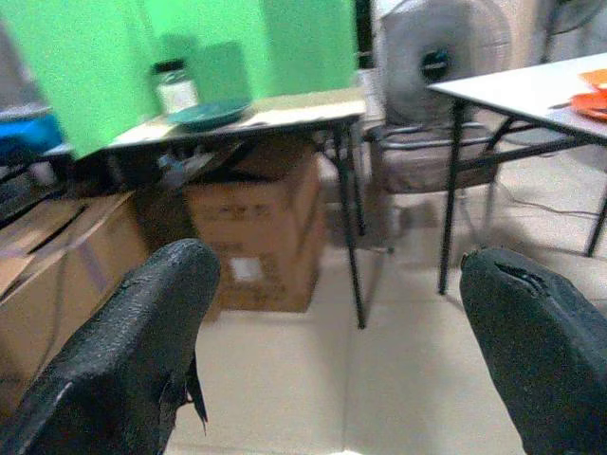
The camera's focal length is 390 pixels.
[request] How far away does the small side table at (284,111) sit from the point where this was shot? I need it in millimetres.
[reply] 997 mm.
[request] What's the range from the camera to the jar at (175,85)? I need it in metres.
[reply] 1.131 m.
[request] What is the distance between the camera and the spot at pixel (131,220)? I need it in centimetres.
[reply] 109.4 cm.
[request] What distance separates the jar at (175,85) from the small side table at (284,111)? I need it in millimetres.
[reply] 370 mm.
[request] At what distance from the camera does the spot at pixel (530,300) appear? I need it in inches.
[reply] 2.9 in.
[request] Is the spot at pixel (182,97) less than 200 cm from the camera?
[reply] Yes.
